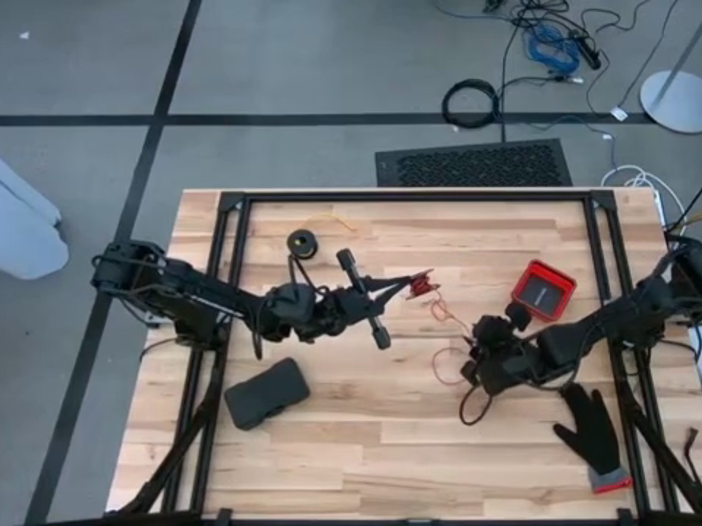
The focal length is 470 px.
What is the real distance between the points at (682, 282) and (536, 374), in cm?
26.9
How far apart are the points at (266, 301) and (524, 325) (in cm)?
50.0
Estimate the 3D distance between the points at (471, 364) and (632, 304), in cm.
31.9
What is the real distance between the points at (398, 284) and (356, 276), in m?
0.07
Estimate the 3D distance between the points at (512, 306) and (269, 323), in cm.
46.2
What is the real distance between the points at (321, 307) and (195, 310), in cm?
28.1
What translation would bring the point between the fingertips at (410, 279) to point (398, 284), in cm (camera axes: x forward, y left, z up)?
-0.9, 2.0, -0.7
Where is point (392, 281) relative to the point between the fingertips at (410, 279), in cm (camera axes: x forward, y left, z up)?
-1.0, 3.0, -0.2
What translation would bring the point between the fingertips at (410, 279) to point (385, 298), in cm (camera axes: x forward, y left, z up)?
-1.3, 4.2, -3.2
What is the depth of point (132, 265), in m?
0.69
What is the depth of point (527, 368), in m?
0.79
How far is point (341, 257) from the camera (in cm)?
76.7
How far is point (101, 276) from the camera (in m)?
0.67
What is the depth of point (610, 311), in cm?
71.1
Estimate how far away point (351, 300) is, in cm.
72.5
